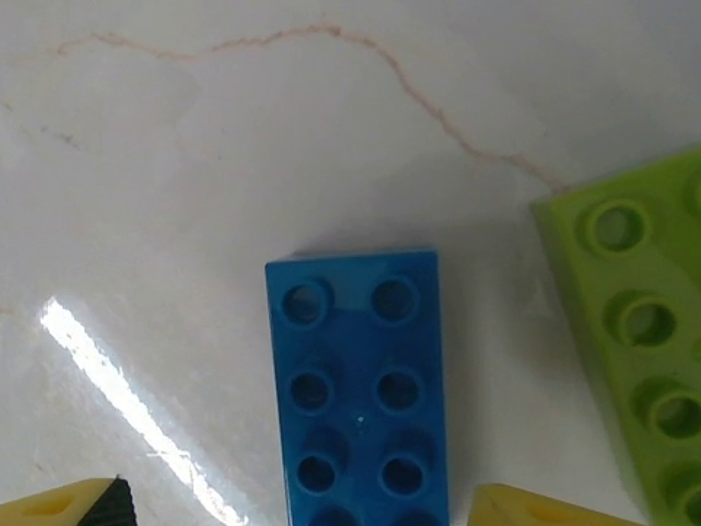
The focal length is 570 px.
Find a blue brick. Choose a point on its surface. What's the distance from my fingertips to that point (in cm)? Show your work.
Where the fingertips would meet: at (299, 506), depth ≈ 9.4 cm
Blue brick: at (359, 411), depth ≈ 10.4 cm
Ahead = object depth − fingertip depth = 10.4 − 9.4 = 1.0 cm
Right of the fingertips ≈ 1.1 cm
Down from the fingertips ≈ -1.4 cm
Total distance = √(ahead² + right² + down²) = √(1.0² + 1.1² + (-1.4)²) = 2.0 cm
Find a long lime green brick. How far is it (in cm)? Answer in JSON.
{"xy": [672, 375], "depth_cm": 9.2}
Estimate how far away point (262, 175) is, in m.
0.122
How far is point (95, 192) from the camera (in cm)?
13.2
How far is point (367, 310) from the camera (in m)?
0.100
